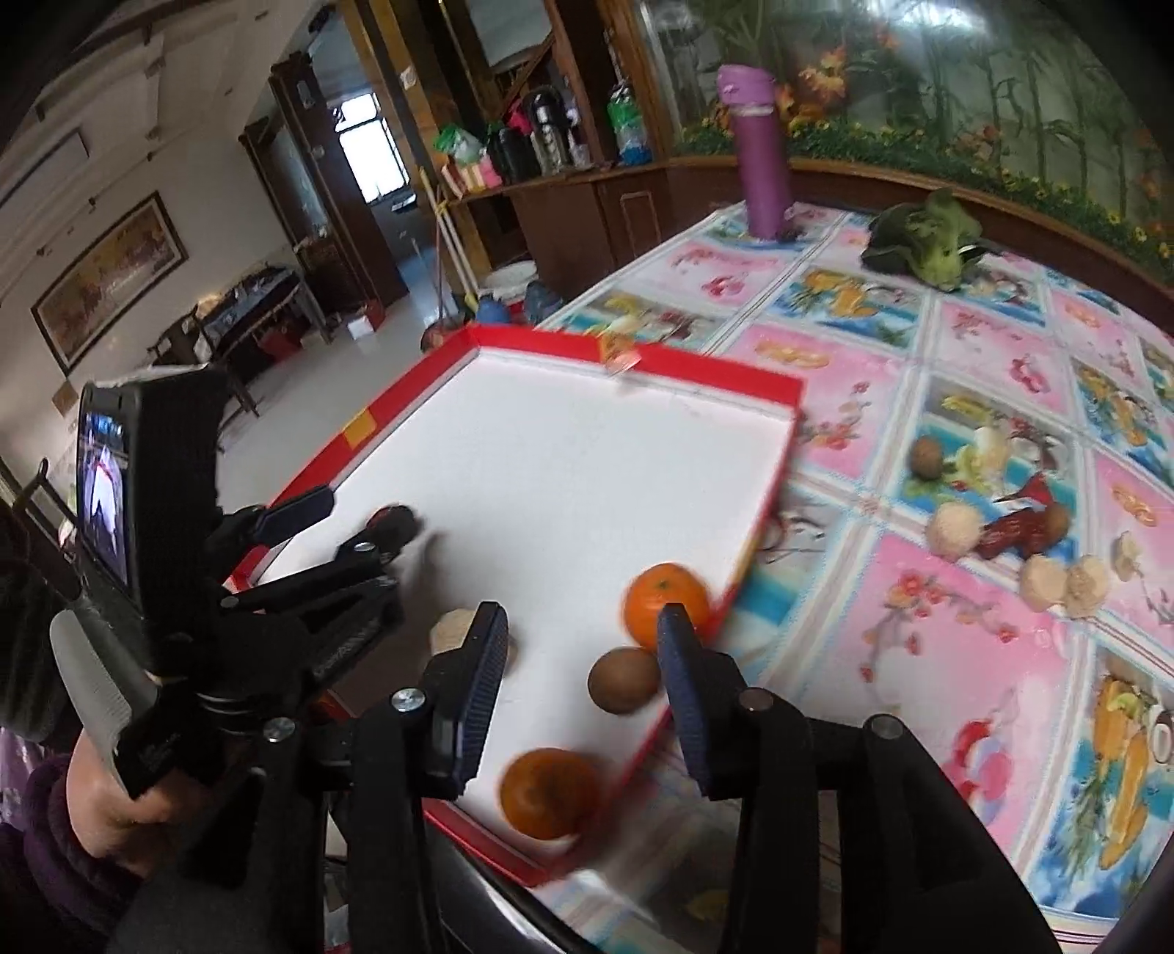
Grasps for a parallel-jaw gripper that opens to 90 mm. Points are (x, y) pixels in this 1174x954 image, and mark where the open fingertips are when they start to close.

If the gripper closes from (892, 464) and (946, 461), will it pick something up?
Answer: Yes

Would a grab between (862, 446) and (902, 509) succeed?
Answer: No

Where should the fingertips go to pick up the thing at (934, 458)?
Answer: [[889, 448], [955, 486]]

